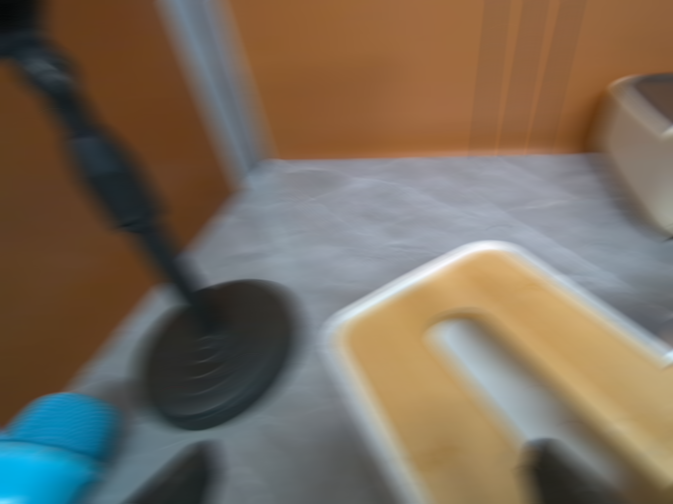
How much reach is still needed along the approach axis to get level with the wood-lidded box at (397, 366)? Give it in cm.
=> 5.8
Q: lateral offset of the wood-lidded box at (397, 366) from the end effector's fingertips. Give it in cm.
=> right 1.1
